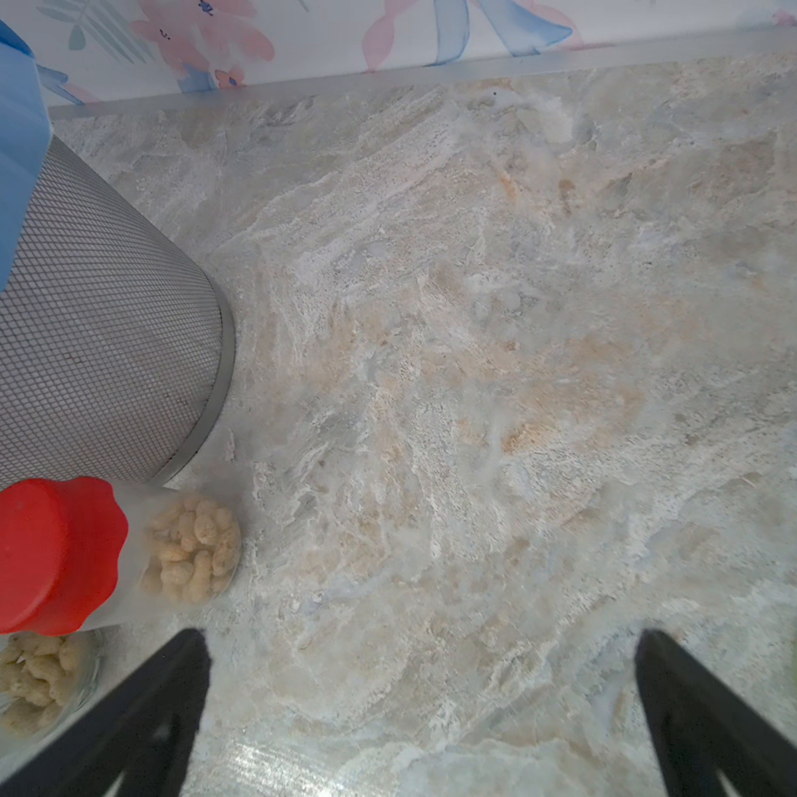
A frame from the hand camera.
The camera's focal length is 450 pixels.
With respect to the fingers, the jar located at 86,552 is located on the left.
Along where the gripper points, the separation between its tips and the jar located at 86,552 is 0.094 m.
